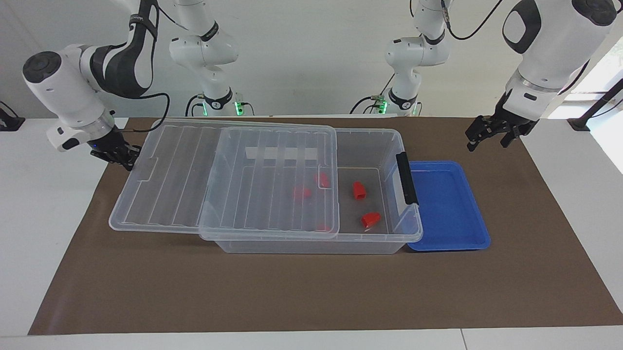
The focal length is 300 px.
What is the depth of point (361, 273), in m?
0.88
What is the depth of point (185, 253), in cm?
90.0
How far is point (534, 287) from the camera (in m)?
0.86
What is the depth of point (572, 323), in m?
0.81
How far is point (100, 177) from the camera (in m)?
1.05
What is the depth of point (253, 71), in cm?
177.0
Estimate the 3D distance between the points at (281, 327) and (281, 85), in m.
1.45
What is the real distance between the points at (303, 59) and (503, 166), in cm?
116.8
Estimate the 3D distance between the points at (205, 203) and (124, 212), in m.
0.20
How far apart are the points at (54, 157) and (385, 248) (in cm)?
122.3
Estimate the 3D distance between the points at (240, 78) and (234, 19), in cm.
36.4
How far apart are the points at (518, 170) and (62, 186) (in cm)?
162.3
